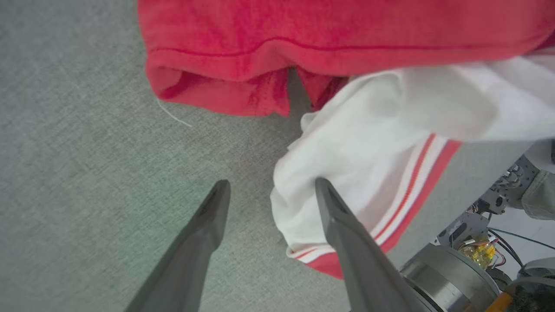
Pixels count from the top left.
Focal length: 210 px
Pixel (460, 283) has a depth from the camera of 314 mm.
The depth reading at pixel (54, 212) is 106 mm.
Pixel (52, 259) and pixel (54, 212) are 29 mm apart.
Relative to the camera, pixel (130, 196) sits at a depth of 112 mm.
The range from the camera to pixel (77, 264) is 113 mm.
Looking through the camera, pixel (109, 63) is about 99 mm away.
